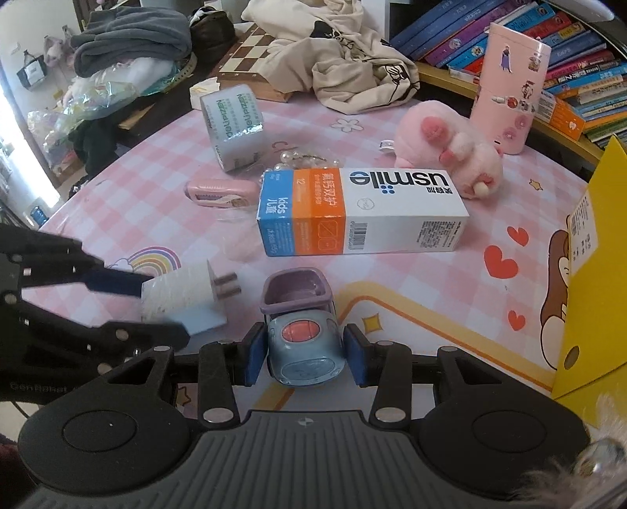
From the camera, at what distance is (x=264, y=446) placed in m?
0.046

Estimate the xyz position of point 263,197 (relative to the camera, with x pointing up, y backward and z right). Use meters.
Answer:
(0.043, -0.195, -0.027)

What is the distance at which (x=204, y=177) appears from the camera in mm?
284

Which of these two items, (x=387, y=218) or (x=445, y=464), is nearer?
(x=445, y=464)

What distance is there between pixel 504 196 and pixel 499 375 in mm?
257

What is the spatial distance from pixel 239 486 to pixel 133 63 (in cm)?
53.1

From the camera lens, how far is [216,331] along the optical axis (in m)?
0.183

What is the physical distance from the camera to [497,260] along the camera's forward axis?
0.658 ft

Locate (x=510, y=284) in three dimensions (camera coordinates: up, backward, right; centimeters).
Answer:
(-1.8, -18.6, 16.2)

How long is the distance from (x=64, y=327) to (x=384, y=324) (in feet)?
0.580

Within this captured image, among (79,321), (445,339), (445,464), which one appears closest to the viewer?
(445,464)

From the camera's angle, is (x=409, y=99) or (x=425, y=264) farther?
(x=409, y=99)

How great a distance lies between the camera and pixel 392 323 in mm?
178

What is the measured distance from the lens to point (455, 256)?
0.206 meters

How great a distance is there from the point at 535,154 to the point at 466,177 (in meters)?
0.222

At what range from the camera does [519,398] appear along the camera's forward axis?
0.051 metres

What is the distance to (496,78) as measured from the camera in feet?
0.768

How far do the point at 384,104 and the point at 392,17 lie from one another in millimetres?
186

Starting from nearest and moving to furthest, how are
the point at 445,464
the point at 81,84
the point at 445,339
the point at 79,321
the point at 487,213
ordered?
the point at 445,464, the point at 445,339, the point at 79,321, the point at 487,213, the point at 81,84

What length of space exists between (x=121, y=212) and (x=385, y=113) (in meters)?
0.348

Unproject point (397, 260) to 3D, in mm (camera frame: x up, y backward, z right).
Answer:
(0, -208, 69)

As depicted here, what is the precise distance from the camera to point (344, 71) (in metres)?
0.327
